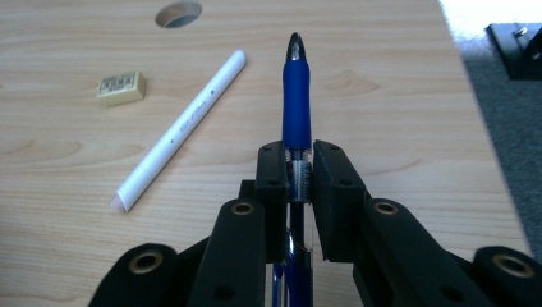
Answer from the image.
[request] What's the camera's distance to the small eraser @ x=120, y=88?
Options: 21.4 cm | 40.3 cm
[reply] 21.4 cm
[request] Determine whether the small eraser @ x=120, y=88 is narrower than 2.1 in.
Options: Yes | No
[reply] Yes
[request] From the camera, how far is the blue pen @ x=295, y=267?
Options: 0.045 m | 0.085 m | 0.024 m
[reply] 0.085 m
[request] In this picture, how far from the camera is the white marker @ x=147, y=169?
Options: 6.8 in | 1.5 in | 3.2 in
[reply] 6.8 in
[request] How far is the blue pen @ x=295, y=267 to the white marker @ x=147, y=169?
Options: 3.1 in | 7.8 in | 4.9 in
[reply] 4.9 in
